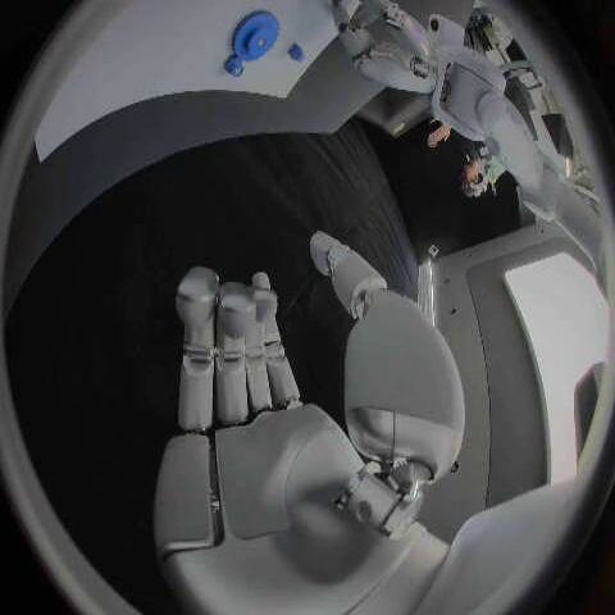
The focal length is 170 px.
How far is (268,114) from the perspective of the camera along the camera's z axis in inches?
10.99

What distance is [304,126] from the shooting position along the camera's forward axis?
1.372 ft

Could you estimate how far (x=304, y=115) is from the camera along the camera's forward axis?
1.199ft

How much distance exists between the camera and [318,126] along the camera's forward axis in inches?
18.43

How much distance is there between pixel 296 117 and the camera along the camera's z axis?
35.0cm

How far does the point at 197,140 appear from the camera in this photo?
0.693 feet
